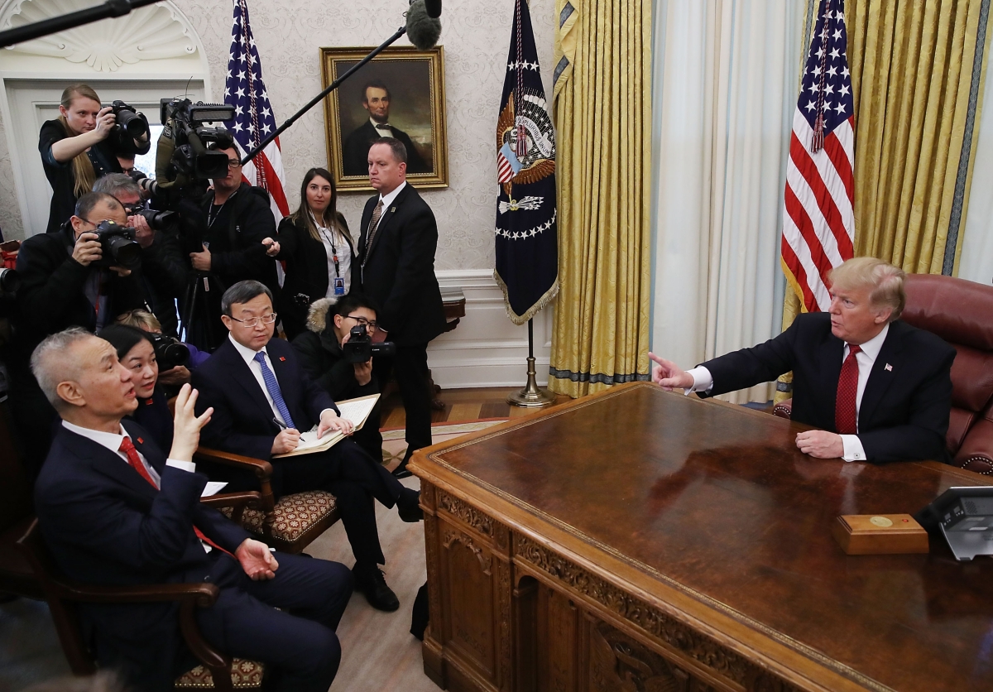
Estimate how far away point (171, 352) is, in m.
2.230
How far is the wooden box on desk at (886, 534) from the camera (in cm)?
149.7
